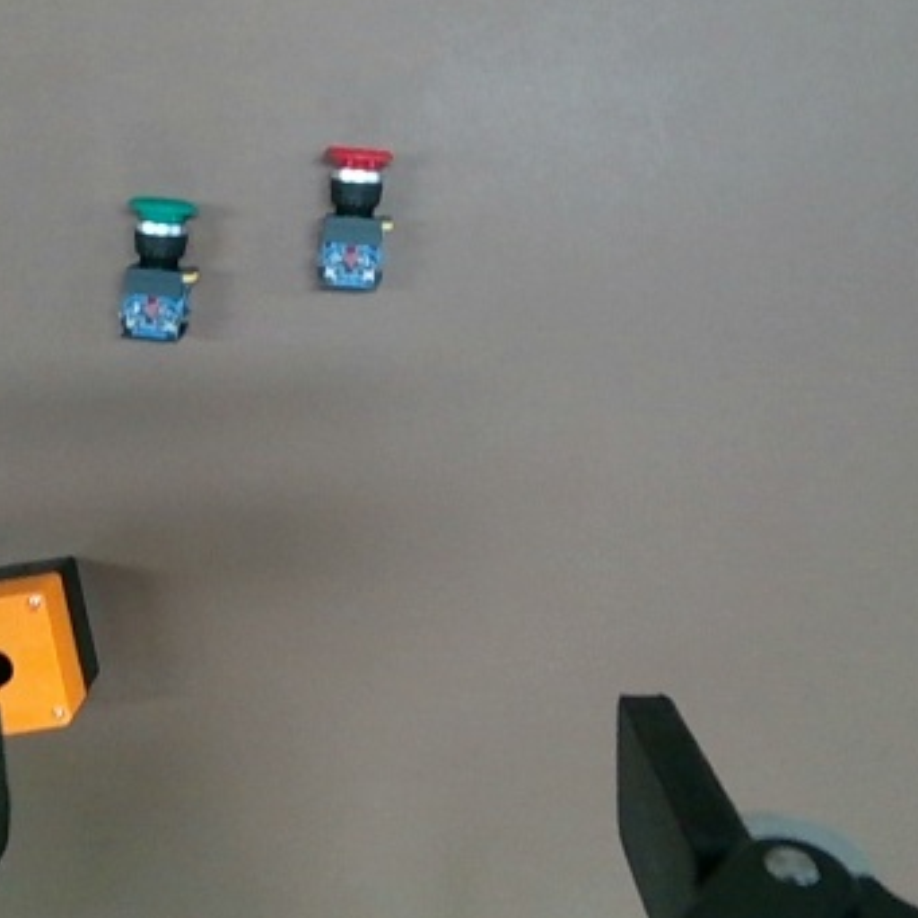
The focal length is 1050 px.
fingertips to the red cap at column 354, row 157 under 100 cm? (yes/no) Yes.
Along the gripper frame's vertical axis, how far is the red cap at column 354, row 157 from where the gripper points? Up by 11.1 cm.
